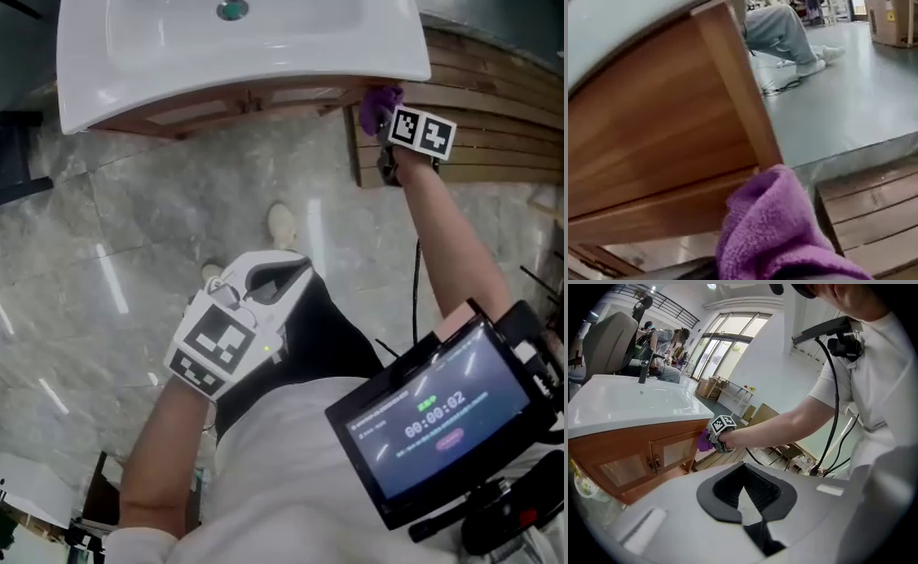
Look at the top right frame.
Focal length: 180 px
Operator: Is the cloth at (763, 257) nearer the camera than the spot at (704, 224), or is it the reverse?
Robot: The cloth at (763, 257)
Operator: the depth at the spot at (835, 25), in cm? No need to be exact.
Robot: 330cm
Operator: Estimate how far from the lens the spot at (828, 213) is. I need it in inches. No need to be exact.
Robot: 21in
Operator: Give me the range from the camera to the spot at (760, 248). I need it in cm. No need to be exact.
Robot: 7cm
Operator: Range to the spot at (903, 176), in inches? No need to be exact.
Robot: 21in
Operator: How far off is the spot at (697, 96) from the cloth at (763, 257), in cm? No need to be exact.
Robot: 8cm
